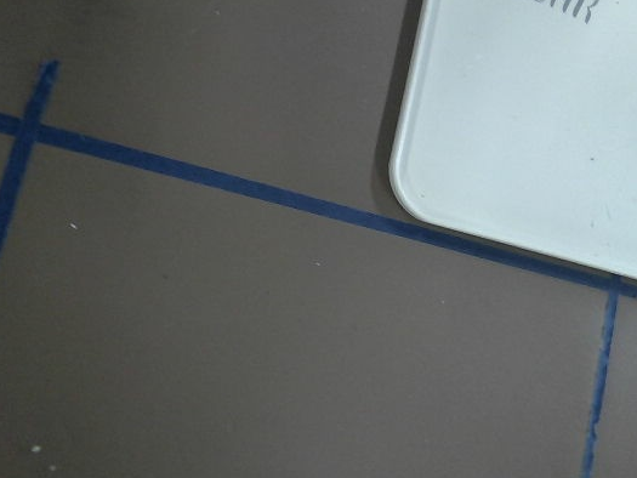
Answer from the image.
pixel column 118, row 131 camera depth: 0.309 m
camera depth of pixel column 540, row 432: 0.385 m
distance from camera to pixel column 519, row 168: 0.390 m
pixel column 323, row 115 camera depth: 0.347 m
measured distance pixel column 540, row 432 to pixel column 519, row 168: 0.184 m
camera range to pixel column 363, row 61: 0.358 m
